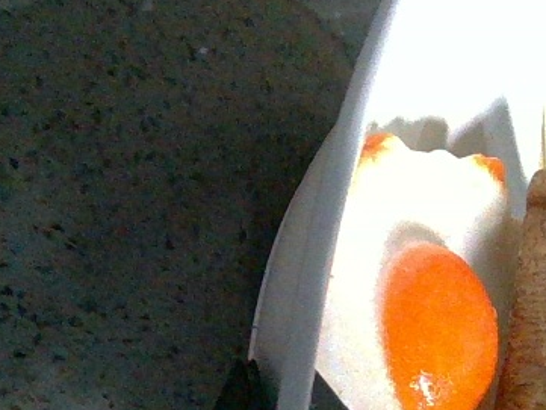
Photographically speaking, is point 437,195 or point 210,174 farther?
point 437,195

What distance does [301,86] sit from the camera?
0.482 feet

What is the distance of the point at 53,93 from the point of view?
0.099m

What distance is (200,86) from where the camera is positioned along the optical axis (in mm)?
124

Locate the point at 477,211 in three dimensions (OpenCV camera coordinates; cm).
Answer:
(5.2, 0.2, 15.9)

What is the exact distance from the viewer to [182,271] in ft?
0.402

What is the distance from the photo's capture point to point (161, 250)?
11.8cm

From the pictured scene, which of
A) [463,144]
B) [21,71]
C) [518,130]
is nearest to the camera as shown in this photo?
[21,71]

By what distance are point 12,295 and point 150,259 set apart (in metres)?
0.029

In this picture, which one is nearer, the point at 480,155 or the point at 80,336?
the point at 80,336

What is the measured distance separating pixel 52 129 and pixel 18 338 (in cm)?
3.5

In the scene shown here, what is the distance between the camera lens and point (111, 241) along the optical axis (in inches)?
4.29

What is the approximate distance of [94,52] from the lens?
0.342ft

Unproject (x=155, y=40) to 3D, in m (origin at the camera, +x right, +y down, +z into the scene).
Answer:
(-0.022, -0.031, 0.114)

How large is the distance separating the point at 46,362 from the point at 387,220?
0.249ft

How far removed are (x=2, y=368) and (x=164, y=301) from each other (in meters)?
0.035

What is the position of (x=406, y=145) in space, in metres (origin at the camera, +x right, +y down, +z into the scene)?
(0.030, -0.013, 0.143)

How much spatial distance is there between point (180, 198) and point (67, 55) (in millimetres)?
35

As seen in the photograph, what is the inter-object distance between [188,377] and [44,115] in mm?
62

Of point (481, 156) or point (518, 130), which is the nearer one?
point (481, 156)

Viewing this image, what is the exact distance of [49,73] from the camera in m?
0.098

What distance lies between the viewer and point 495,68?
0.176m

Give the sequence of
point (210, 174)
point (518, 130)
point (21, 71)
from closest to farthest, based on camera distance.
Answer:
point (21, 71), point (210, 174), point (518, 130)
